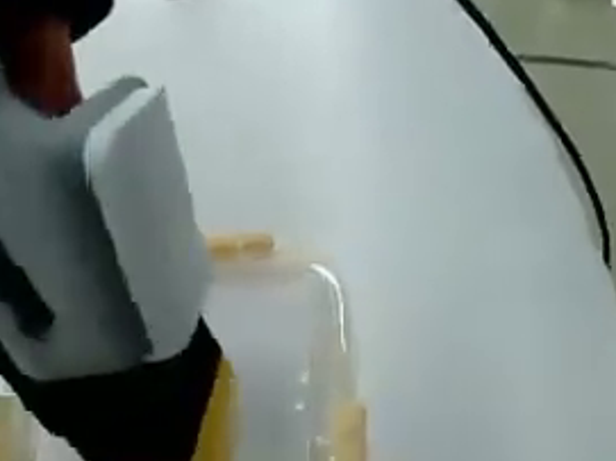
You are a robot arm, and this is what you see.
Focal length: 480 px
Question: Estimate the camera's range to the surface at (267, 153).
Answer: 30.3 centimetres

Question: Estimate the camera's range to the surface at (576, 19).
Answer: 220.3 centimetres

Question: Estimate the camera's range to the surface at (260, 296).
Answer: 23.4 centimetres

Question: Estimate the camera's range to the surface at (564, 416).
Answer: 18.0 centimetres

